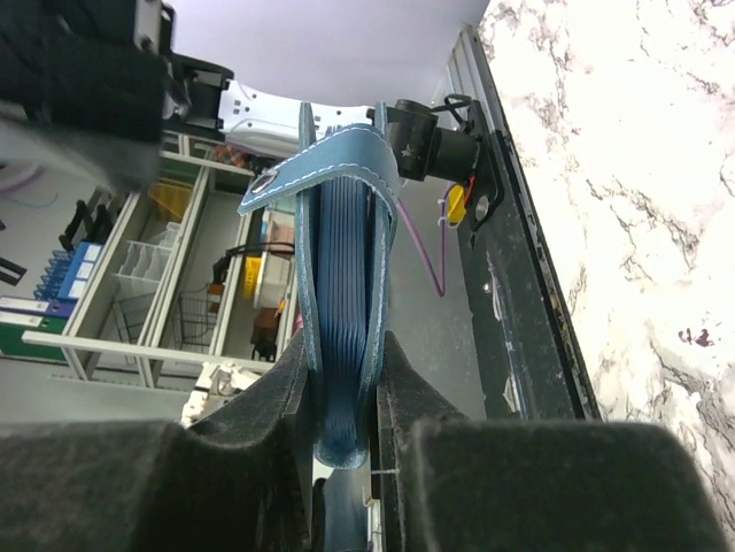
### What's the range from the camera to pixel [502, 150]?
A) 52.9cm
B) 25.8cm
A

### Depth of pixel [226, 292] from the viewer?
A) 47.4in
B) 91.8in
B

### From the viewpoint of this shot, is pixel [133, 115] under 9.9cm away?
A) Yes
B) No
B

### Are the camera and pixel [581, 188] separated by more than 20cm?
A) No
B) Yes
B

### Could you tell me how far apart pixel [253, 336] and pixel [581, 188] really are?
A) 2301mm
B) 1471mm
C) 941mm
A

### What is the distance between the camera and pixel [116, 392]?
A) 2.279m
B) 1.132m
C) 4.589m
A

